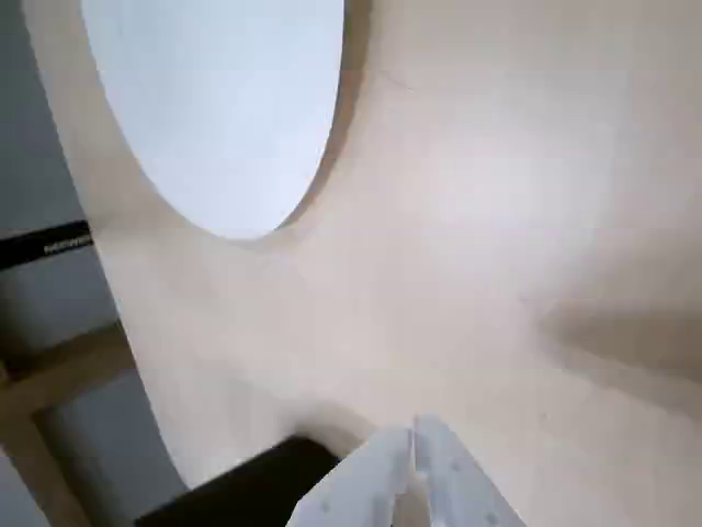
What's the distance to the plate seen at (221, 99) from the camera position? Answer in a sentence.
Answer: It's 15.4 centimeters away.
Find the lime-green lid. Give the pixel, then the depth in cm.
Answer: No lime-green lid in view, so I can't say.
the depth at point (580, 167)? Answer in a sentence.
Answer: I'd say 9.1 centimeters.
